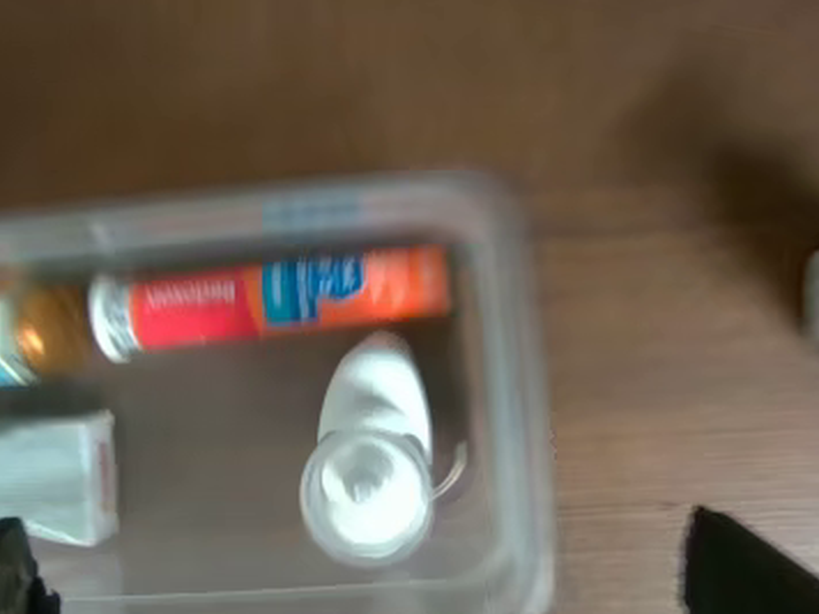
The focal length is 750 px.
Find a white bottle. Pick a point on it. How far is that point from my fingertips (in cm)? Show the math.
Where the fingertips would meet: at (327, 560), depth ≈ 9.5 cm
White bottle: at (369, 470), depth ≈ 19.3 cm
Forward = object depth - fingertip depth = 19.3 - 9.5 = 9.8 cm
Right of the fingertips ≈ 1.1 cm
Down from the fingertips ≈ 1.3 cm
Distance = √(forward² + right² + down²) = √(9.8² + 1.1² + 1.3²) = 9.9 cm
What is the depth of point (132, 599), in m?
0.322
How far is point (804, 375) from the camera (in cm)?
28.9
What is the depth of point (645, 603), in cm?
29.4
